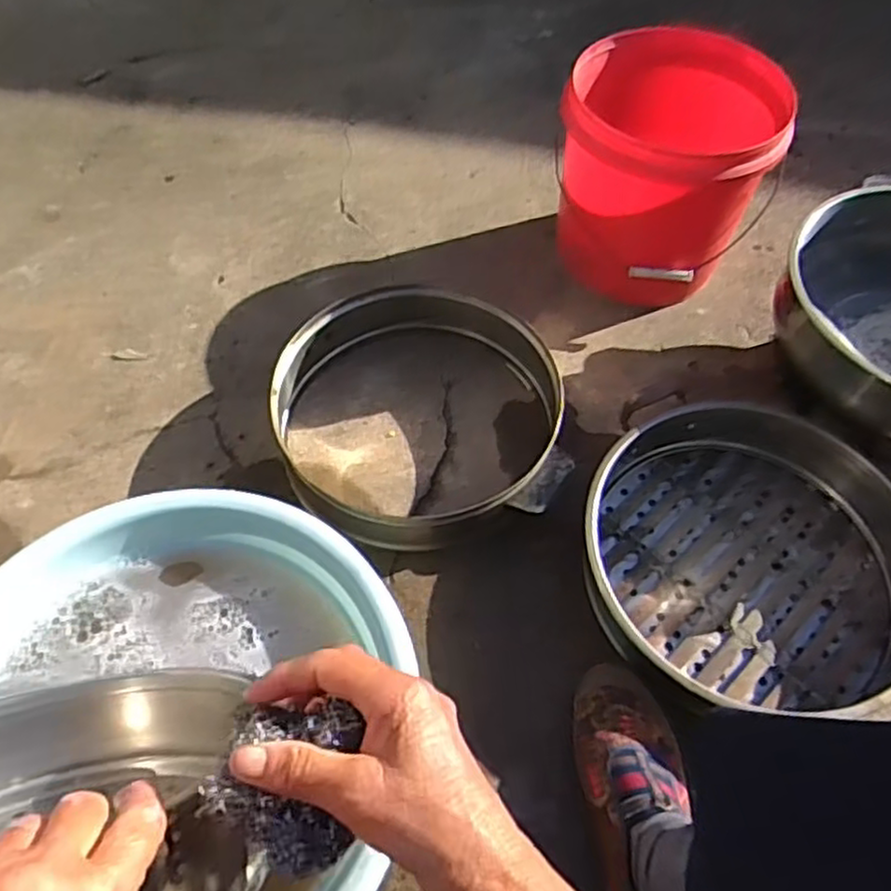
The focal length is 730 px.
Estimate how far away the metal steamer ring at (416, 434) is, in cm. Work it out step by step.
Edge pixels: (269, 419), (563, 419)
Actual size: about 31.6 cm
Apparent size = 563 - 269 = 294 px
Distance from the camera = focal length * actual size / apparent size = 730 * 31.6 / 294 = 78.5 cm
